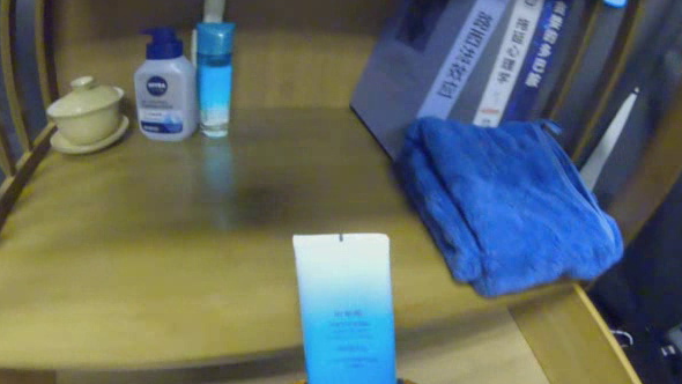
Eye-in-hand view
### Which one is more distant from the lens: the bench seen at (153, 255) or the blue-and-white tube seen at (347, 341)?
the bench

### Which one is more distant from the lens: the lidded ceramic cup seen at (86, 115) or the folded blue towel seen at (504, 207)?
the lidded ceramic cup

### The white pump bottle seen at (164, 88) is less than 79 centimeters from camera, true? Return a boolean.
true

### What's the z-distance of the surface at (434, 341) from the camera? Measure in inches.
13.5 inches

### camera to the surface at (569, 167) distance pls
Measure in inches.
12.5 inches

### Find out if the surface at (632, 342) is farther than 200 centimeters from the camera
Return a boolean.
false

